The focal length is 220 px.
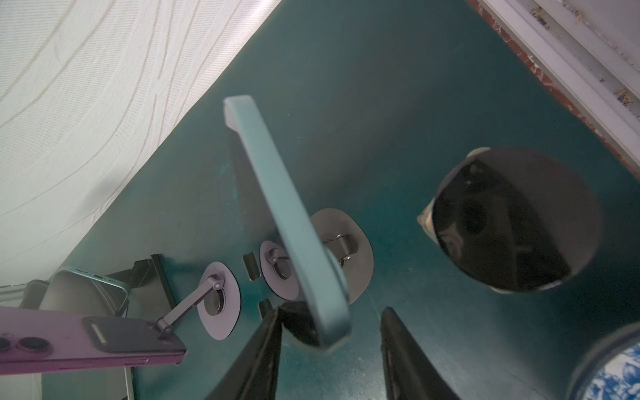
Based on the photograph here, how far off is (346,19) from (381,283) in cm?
24.7

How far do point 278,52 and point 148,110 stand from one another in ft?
0.79

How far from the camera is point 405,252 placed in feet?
0.60

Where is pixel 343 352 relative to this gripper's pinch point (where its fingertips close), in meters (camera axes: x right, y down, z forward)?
(0.012, 0.082, 0.104)

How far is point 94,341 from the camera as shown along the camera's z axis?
177 mm

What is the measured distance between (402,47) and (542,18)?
124 mm

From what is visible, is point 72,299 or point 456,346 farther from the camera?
point 72,299

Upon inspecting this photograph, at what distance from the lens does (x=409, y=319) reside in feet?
0.57

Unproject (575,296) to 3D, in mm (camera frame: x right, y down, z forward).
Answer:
(145, 58, 133)

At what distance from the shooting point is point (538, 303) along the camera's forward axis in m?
0.14

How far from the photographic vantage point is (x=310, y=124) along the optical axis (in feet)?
0.80

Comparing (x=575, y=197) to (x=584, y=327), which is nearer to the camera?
(x=575, y=197)

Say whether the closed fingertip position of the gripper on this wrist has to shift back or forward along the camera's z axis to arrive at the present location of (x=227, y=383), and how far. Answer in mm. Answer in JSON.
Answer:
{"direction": "back", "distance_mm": 35}

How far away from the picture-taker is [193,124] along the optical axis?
1.177ft

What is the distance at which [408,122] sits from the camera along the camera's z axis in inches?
7.55

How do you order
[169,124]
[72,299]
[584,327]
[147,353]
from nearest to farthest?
[584,327], [147,353], [72,299], [169,124]

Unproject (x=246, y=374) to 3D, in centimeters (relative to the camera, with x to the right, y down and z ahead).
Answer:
(-2.4, 4.8, 6.3)

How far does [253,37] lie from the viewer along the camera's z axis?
1.006 feet

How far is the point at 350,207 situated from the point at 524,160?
14.9 centimetres

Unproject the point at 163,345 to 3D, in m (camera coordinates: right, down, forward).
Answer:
(-0.162, 0.137, 0.215)

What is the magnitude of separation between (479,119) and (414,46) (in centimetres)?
8.5

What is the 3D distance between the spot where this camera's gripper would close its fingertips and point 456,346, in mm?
121

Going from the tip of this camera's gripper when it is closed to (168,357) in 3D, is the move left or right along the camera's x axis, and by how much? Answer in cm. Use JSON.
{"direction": "left", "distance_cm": 15.2}

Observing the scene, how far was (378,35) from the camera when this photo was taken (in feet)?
0.71

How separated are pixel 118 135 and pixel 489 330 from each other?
541 millimetres

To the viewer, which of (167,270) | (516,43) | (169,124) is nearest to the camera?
(516,43)

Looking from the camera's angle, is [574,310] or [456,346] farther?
[456,346]
